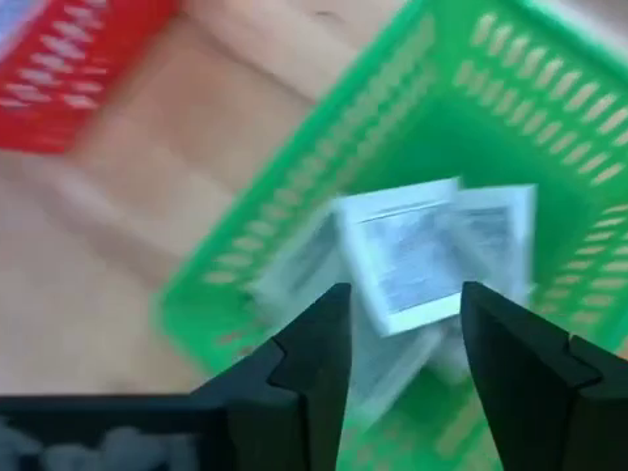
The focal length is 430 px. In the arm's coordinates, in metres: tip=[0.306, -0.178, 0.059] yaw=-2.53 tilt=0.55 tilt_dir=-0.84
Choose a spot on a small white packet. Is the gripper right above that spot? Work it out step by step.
Small white packet: pixel (402, 255)
Where the gripper would land: (413, 308)
Gap right in the picture ≈ -0.004 m
Gap up in the picture ≈ 0.019 m
Picture right, in the arm's axes = (cos(yaw), sin(yaw)) = (cos(-2.53), sin(-2.53)) = (-0.819, -0.574)
Picture up, in the arm's axes = (-sin(yaw), cos(yaw)) = (0.574, -0.819)
Move = gap right * picture right + gap up * picture up = -0.004 * (-0.819, -0.574) + 0.019 * (0.574, -0.819) = (0.014, -0.013) m
New position = tip + move = (0.306, -0.178) + (0.014, -0.013) = (0.320, -0.191) m
Length of the move = sqrt(0.014^2 + (-0.013)^2) = 0.019 m
Lined up (within 0.02 m)? 0.019 < 0.02, so yes
